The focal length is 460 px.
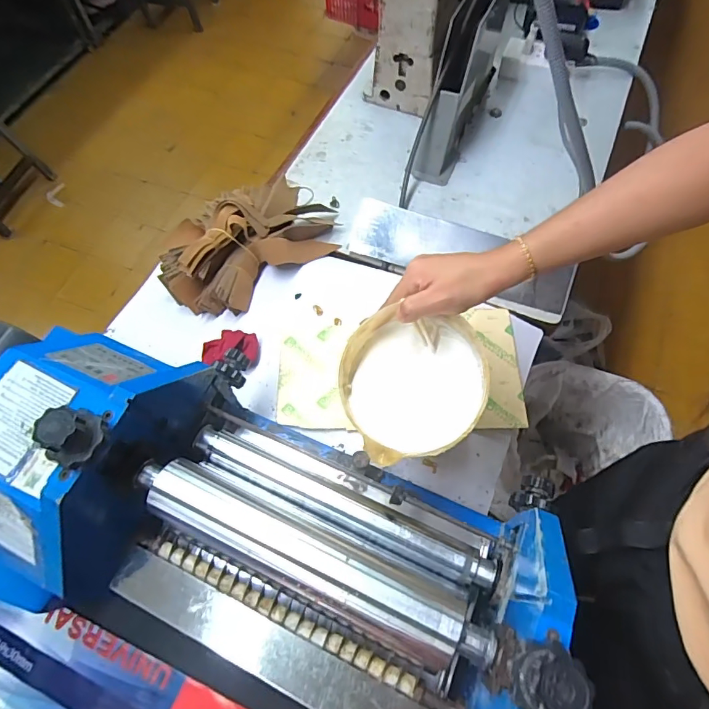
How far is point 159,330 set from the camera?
661mm

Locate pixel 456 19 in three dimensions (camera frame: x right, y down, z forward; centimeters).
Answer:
(14.7, -48.2, 65.6)

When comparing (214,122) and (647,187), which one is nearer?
(647,187)

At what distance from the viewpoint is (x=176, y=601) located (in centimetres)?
41.3

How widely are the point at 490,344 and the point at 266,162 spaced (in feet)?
5.223

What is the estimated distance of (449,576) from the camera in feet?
1.327

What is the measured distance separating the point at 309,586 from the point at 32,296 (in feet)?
5.449

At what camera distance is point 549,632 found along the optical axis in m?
0.279

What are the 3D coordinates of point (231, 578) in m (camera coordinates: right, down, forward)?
(-0.111, 0.203, 0.412)

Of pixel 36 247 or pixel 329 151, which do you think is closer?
pixel 329 151

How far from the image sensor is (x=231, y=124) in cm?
195.4

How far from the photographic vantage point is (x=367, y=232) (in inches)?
27.42

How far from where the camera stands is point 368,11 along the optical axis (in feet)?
5.468

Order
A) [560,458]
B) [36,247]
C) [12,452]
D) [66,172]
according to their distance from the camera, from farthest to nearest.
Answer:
[66,172] > [36,247] > [560,458] > [12,452]

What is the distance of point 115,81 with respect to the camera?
76.36 inches

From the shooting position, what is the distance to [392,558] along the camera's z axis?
1.347ft

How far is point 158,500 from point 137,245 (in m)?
1.541

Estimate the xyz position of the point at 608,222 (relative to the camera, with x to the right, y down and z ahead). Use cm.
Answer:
(21.2, -11.0, 38.0)

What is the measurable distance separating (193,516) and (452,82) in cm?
69.4

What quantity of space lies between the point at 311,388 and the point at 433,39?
596 millimetres

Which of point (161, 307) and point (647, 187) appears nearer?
point (647, 187)

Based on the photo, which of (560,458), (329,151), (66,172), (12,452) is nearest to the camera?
(12,452)

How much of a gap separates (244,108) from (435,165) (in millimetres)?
1584
